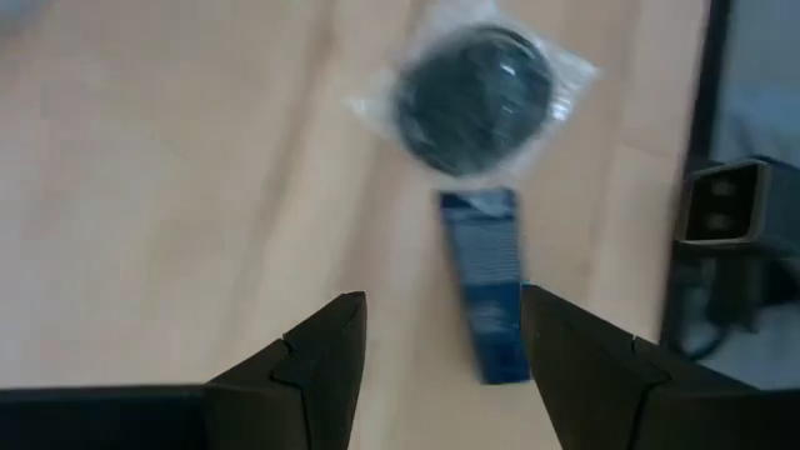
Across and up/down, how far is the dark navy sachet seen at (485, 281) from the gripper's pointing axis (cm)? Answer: 3.1 cm to the right and 3.9 cm down.
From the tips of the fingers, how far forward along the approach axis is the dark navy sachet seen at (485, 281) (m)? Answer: 0.086 m.
